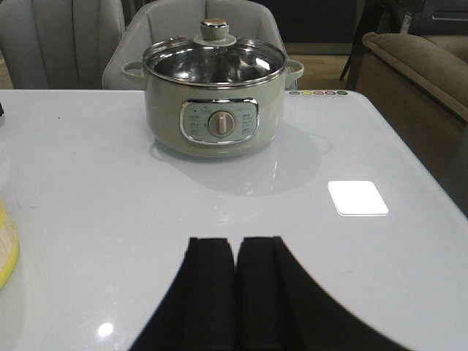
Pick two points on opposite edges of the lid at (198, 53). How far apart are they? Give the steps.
Physical span: about 23.6 cm
Edges: (143, 53), (282, 53)
Apparent span = 282 - 143 = 139 px
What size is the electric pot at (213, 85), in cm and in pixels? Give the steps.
Physical span: about 25.4 cm
Edges: (142, 55), (278, 126)
Apparent span = sqrt((278 - 142)^2 + (126 - 55)^2) = 153 px
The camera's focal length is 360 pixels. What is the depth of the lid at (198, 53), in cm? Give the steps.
Depth = focal length * physical span / apparent span = 360 * 23.6 / 139 = 61.1 cm
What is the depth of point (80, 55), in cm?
141.8
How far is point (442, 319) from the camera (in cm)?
38.5
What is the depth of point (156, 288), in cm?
40.2
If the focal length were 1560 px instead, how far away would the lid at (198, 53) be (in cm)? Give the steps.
Depth = focal length * physical span / apparent span = 1560 * 23.6 / 139 = 264.9 cm
